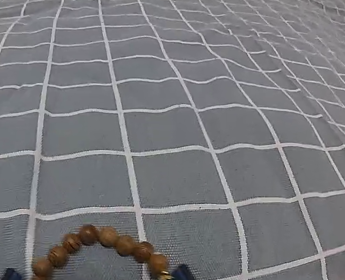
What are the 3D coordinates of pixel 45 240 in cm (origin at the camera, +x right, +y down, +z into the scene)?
(-5.2, 4.1, 10.7)

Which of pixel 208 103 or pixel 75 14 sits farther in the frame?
pixel 75 14

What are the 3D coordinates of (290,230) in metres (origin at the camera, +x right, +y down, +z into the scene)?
(0.064, 0.043, 0.141)

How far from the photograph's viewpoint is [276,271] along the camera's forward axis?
0.402 ft

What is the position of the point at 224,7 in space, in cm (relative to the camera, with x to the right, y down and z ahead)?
(8.9, -20.2, 41.1)

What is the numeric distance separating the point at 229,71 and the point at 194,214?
0.152m

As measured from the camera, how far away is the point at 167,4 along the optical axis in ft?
1.192

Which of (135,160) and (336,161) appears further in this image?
(336,161)

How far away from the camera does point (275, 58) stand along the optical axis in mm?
310

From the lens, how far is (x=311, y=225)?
148mm

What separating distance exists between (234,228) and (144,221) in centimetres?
4.4

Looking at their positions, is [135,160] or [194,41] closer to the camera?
[135,160]

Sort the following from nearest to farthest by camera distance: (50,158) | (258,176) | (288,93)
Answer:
(50,158), (258,176), (288,93)

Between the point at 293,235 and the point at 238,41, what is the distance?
0.777 ft

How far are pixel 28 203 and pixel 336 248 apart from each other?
16.6 cm

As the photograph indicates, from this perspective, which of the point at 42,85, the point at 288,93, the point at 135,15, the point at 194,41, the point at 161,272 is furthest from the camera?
the point at 135,15

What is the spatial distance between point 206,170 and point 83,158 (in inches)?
2.57

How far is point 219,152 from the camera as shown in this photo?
16.9cm

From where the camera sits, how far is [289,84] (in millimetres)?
267

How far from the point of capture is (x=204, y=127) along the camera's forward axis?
18.3cm

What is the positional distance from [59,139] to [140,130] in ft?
0.154

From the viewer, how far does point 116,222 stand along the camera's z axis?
0.121 meters

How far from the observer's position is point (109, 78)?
208mm
